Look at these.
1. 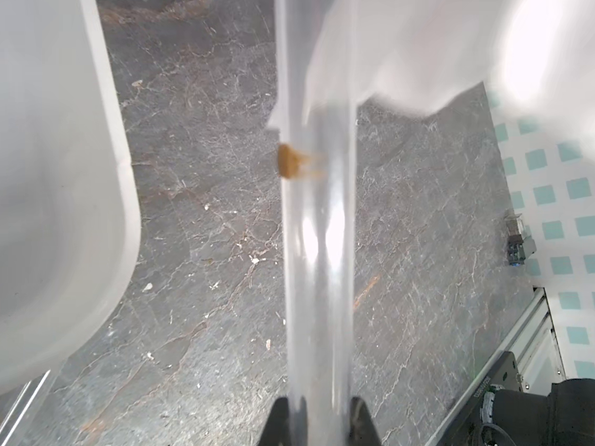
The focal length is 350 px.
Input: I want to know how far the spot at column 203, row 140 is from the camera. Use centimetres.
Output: 23.7 centimetres
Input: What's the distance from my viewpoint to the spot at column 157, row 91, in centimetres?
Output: 22.2 centimetres
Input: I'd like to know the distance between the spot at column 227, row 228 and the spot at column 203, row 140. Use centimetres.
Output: 5.7 centimetres
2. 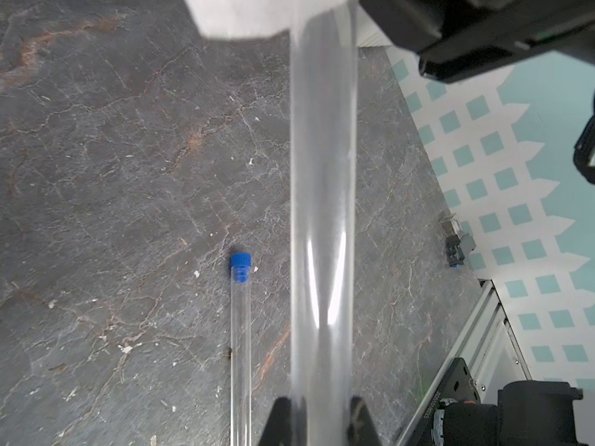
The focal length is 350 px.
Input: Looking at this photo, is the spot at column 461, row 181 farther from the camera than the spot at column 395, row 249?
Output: yes
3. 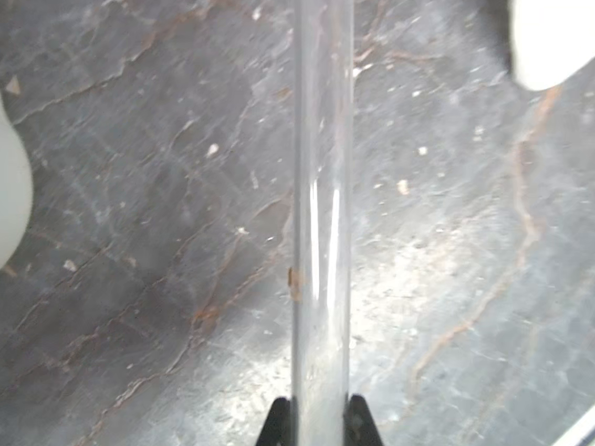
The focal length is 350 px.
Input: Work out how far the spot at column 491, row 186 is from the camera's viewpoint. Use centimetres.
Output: 17.2 centimetres
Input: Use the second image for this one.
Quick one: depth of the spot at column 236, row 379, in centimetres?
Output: 26.1 centimetres
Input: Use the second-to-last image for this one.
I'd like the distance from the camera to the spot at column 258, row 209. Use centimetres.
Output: 32.1 centimetres
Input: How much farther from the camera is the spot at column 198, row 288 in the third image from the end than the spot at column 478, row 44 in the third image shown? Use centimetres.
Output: 5.2 centimetres
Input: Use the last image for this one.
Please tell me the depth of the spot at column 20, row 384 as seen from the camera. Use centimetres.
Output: 14.4 centimetres
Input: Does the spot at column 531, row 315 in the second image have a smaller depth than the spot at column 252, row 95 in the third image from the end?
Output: no
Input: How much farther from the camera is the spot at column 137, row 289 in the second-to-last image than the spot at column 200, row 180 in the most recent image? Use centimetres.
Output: 8.6 centimetres
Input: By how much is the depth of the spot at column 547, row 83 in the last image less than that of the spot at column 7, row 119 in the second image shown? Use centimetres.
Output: 4.4 centimetres
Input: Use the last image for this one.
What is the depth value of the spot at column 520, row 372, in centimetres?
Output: 17.9 centimetres
